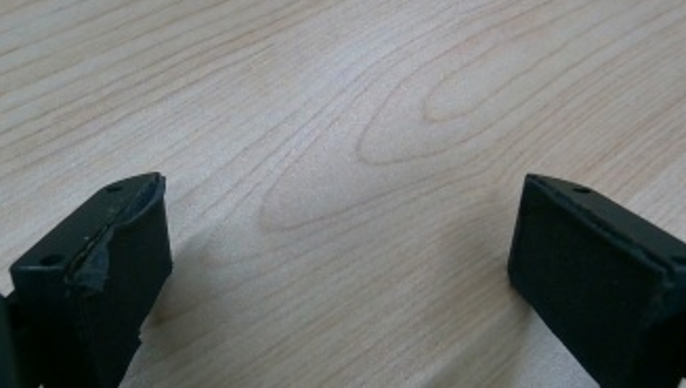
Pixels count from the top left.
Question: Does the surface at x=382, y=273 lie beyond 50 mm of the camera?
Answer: yep

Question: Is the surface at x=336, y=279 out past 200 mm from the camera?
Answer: nope

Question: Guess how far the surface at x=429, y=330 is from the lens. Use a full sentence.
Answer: Relative to the camera, the surface at x=429, y=330 sits at a depth of 103 mm.

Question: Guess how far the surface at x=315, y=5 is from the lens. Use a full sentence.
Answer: The z-distance from the camera to the surface at x=315, y=5 is 141 mm.

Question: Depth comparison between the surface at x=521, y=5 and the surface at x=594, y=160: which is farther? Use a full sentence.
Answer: Comparing the surface at x=594, y=160 and the surface at x=521, y=5, the more distant object is the surface at x=521, y=5.

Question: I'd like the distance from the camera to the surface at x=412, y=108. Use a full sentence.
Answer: The estimated depth of the surface at x=412, y=108 from the camera is 127 mm.

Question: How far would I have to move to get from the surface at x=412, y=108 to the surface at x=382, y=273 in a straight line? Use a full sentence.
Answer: The real-world distance between the surface at x=412, y=108 and the surface at x=382, y=273 is approximately 47 mm.

